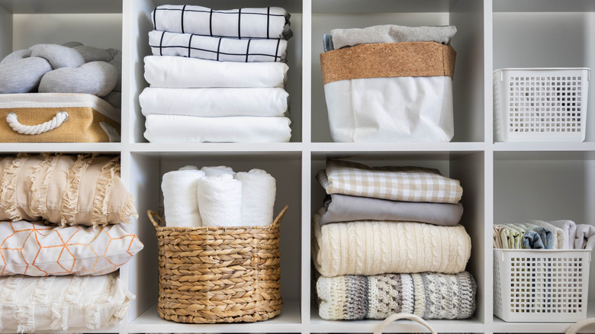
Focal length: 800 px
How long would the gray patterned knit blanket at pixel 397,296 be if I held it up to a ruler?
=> 0.30 metres
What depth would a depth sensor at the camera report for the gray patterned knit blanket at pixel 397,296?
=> 1.55 metres
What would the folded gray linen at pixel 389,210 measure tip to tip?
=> 0.27 metres
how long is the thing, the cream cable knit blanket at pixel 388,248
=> 0.31 metres
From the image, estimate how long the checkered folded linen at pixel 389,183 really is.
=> 0.29 metres
